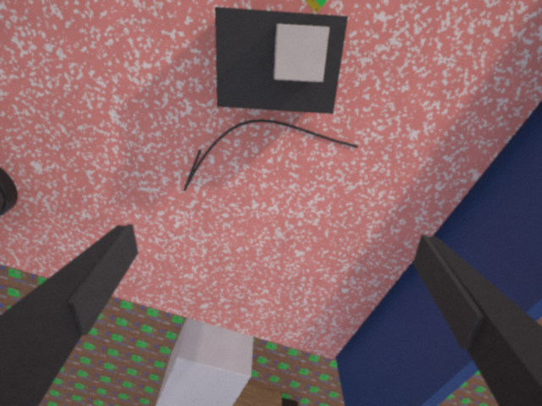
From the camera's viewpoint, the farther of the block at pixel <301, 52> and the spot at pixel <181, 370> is the spot at pixel <181, 370>.
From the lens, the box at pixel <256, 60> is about 0.31 m away.
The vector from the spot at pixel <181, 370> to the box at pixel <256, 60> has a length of 1.65 m.
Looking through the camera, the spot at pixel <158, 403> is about 1.72 m away.
